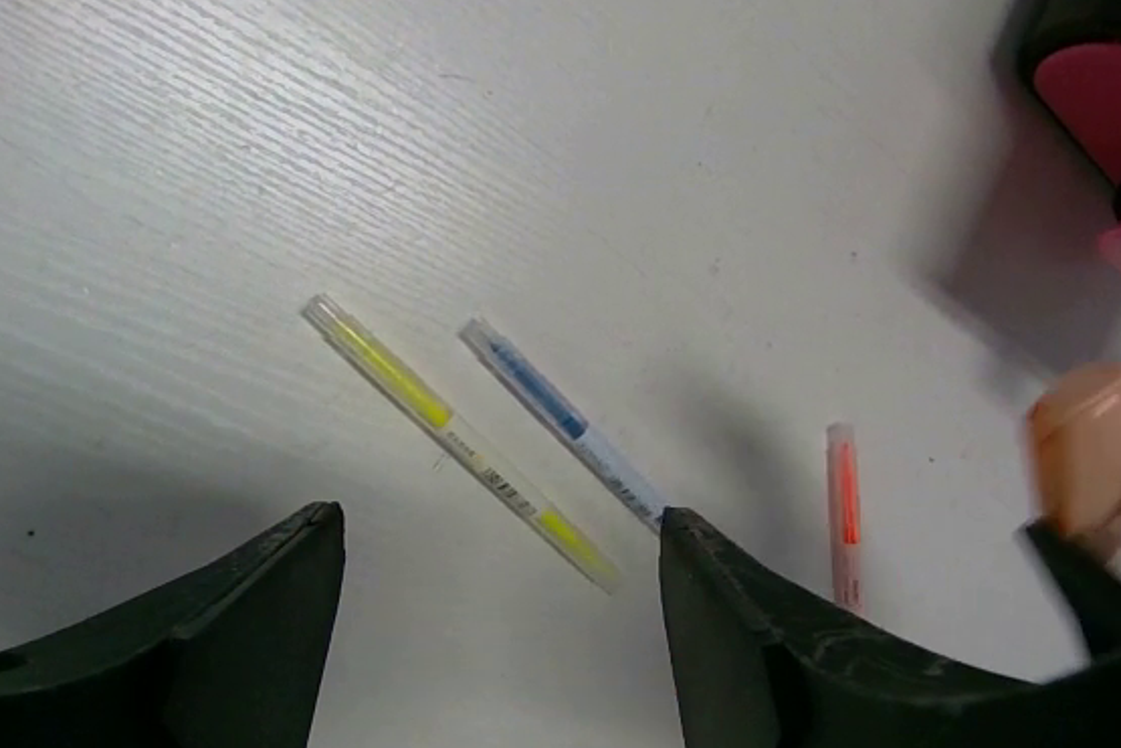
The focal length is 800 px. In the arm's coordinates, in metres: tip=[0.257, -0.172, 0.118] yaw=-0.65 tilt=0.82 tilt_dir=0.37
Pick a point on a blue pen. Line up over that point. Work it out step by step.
Blue pen: at (497, 354)
Going straight down, the gripper lands at: (340, 425)
Gap right in the image ~ 0.052 m
Gap up in the image ~ 0.019 m
Image right, in the arm's axes = (cos(yaw), sin(yaw)) = (cos(-0.65), sin(-0.65)) = (0.796, -0.605)
Image up, in the arm's axes = (-sin(yaw), cos(yaw)) = (0.605, 0.796)
Move = gap right * image right + gap up * image up = 0.052 * (0.796, -0.605) + 0.019 * (0.605, 0.796) = (0.053, -0.016) m
Goal = tip + move = (0.257, -0.172) + (0.053, -0.016) = (0.310, -0.188) m
Length of the move = sqrt(0.053**2 + (-0.016)**2) = 0.055 m
Lined up already (within 0.02 m)? 0.055 >= 0.02, so no
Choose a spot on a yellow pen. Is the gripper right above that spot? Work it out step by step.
Yellow pen: at (342, 330)
Going straight down, the gripper lands at: (340, 425)
Gap right in the image ~ 0.002 m
Gap up in the image ~ 0.028 m
Image right, in the arm's axes = (cos(yaw), sin(yaw)) = (cos(-0.65), sin(-0.65)) = (0.796, -0.605)
Image up, in the arm's axes = (-sin(yaw), cos(yaw)) = (0.605, 0.796)
Move = gap right * image right + gap up * image up = 0.002 * (0.796, -0.605) + 0.028 * (0.605, 0.796) = (0.019, 0.021) m
Goal = tip + move = (0.257, -0.172) + (0.019, 0.021) = (0.276, -0.151) m
Length of the move = sqrt(0.019**2 + 0.021**2) = 0.028 m
Lined up (within 0.02 m)? 0.028 >= 0.02, so no
